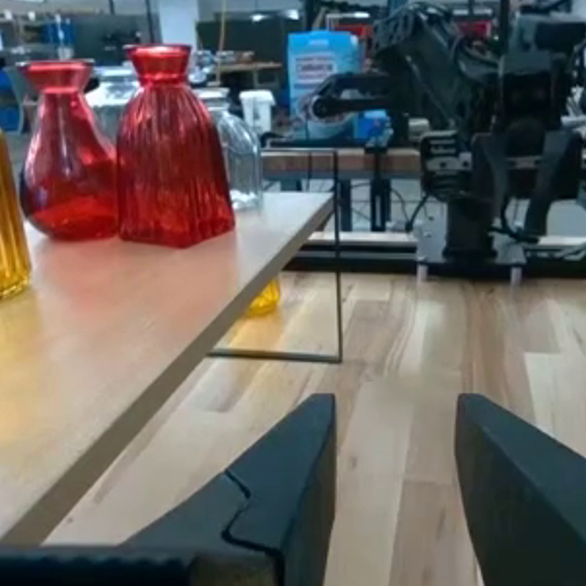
[request] With the gripper camera fixed, should the red vase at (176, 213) be shifted right or left to centre it horizontally?
[reply] Right.
[request] Compared with 9 centimeters, is the red vase narrower? True or false?
[reply] True.
